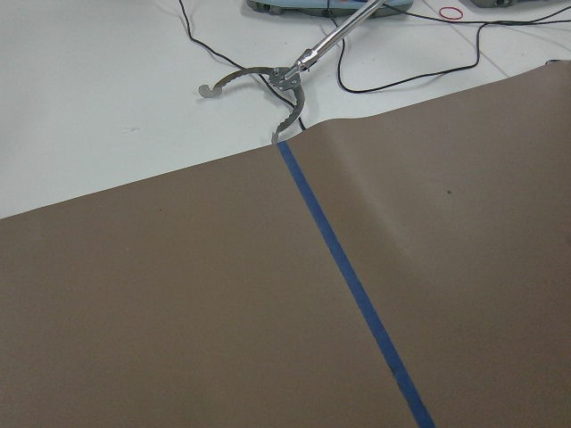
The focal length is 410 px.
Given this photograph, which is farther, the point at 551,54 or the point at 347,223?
the point at 551,54

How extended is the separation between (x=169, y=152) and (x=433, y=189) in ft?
1.133

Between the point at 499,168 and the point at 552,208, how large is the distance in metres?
0.057

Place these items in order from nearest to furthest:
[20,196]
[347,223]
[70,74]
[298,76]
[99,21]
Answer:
[347,223] → [20,196] → [298,76] → [70,74] → [99,21]

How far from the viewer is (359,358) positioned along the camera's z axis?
0.960 ft

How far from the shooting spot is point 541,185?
0.374m

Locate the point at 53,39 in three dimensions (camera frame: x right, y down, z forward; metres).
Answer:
(-0.403, -0.306, 0.715)

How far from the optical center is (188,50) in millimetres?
693

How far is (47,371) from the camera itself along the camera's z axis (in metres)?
0.295

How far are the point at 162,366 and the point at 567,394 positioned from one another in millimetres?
275

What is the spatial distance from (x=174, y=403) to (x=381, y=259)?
187mm

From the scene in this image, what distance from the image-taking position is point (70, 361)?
0.298m

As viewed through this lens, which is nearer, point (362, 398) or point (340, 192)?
point (362, 398)

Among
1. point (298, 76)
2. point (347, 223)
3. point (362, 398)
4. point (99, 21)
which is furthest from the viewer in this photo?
point (99, 21)

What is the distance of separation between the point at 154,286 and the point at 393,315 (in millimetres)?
186

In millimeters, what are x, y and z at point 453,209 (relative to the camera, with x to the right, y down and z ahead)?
(147, -6, 363)

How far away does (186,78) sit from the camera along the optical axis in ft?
2.130

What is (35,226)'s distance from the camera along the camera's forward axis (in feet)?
1.205

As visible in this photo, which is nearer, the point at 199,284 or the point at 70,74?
the point at 199,284

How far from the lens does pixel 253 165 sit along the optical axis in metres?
0.401

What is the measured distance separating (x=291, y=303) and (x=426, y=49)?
1.802 feet

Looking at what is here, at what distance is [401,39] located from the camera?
69.8 cm

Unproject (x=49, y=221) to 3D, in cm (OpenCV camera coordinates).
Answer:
(-21.1, 0.5, 37.0)
